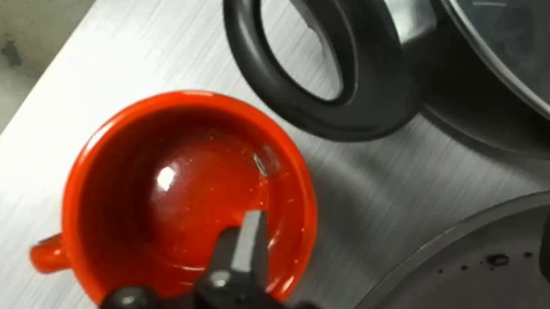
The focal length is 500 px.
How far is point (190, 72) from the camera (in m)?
0.254
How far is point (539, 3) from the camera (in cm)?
29.1
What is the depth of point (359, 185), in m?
0.271
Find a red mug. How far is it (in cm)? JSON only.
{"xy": [190, 161], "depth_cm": 25.5}
